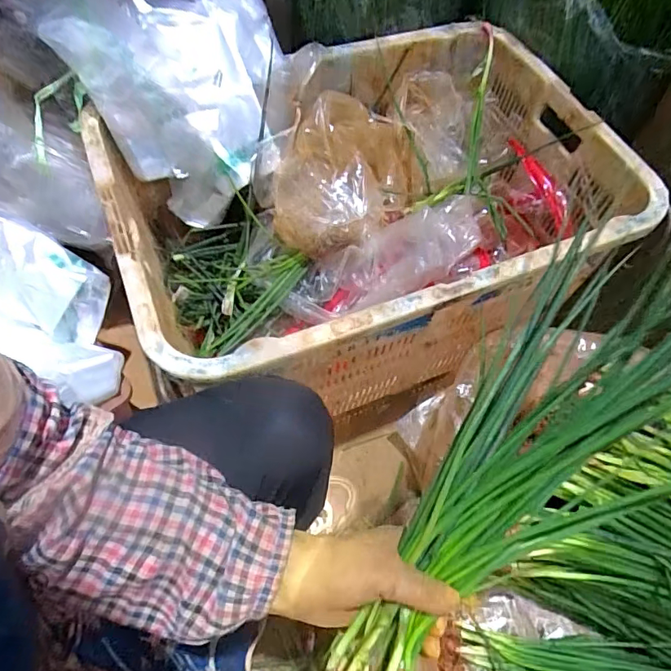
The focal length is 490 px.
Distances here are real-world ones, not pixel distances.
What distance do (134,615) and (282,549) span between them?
10.9 cm

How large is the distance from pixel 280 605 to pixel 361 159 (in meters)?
0.571

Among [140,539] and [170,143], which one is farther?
[170,143]

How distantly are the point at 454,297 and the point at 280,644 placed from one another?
527mm

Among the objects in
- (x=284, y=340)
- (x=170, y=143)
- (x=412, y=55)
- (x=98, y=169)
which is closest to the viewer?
(x=284, y=340)

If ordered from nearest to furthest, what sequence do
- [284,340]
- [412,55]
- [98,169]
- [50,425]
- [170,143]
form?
[50,425], [284,340], [98,169], [170,143], [412,55]

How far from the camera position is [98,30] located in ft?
1.940

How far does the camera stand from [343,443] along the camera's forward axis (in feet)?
2.691

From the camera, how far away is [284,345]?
0.493 m

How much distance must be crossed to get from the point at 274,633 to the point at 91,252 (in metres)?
0.646

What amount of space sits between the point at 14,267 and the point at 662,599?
0.924 meters

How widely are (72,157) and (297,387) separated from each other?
0.559m

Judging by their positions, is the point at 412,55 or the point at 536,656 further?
the point at 412,55

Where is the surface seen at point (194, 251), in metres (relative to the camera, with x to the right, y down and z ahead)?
(-0.224, -0.133, 0.793)

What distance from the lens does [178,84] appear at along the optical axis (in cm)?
65.3

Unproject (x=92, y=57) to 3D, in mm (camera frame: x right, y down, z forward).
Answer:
(-291, -334, 608)

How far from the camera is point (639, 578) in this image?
56.5 centimetres

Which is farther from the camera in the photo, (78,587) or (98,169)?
(98,169)

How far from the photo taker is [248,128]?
69.3cm

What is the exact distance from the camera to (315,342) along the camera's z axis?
19.64 inches

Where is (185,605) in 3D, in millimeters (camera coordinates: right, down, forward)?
(-96, 174, 314)

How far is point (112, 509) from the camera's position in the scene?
306mm

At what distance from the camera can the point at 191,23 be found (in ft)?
2.180
